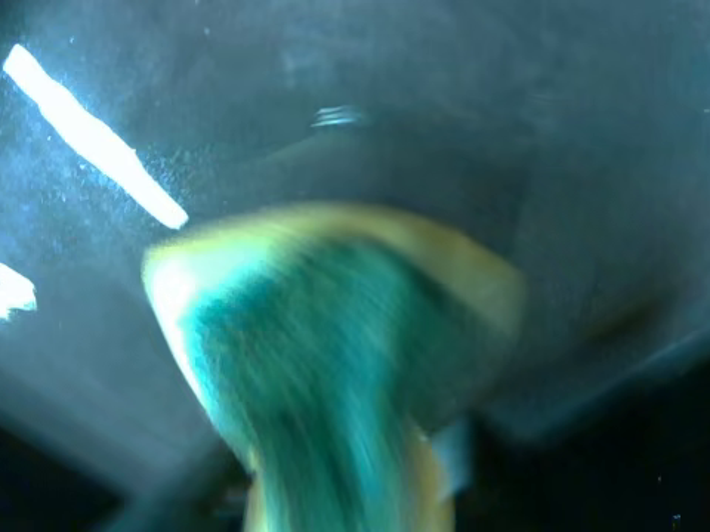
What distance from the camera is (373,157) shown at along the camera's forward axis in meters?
0.109

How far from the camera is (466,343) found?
0.424ft

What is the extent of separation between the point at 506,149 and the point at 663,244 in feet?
0.143

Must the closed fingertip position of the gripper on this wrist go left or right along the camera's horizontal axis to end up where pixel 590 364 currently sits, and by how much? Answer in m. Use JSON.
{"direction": "right", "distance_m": 0.062}

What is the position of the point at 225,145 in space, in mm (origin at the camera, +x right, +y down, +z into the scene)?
(-30, -28, 111)

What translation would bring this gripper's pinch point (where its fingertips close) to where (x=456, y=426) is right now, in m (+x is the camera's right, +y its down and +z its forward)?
(0.030, 0.014, 0.047)

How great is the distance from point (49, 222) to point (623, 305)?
14.8 centimetres

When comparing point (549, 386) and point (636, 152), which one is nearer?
point (636, 152)

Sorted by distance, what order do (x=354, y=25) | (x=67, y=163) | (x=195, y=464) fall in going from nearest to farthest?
1. (x=354, y=25)
2. (x=67, y=163)
3. (x=195, y=464)

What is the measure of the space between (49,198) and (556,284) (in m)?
0.130

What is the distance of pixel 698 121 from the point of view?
0.096m

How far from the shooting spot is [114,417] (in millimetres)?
157

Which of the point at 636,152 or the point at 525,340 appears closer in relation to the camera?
the point at 636,152

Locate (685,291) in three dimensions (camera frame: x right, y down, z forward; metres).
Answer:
(0.079, 0.006, 0.113)

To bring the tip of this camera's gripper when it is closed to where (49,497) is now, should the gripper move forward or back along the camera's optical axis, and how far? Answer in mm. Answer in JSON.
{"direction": "back", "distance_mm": 32}

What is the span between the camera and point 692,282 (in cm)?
11.2

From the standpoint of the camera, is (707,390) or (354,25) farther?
(707,390)

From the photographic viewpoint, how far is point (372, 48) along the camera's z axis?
9.8 cm

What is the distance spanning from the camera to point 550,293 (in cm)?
11.8

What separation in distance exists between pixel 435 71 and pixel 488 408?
92 mm

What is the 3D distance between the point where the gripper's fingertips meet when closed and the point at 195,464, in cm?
9.4

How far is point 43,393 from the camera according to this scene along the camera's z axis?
0.156 meters

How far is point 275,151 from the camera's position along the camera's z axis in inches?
4.35

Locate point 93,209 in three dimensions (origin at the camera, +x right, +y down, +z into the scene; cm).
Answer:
(-6.7, -1.5, 12.3)

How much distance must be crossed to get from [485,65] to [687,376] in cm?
9.6

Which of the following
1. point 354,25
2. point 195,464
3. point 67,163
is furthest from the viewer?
point 195,464

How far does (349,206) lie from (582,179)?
5.2 centimetres
